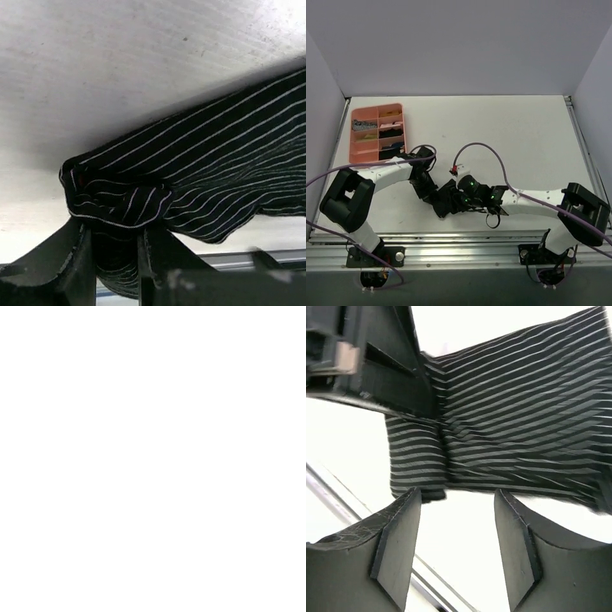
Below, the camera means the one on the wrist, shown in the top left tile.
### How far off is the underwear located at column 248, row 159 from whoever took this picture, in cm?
approx. 14 cm

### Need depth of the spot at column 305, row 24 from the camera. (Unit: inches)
approx. 4 in

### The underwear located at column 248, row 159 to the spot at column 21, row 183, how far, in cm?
approx. 9 cm

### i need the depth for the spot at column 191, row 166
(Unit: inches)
approx. 5 in

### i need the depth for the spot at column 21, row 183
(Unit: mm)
approx. 141 mm

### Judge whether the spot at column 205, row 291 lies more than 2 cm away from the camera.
yep

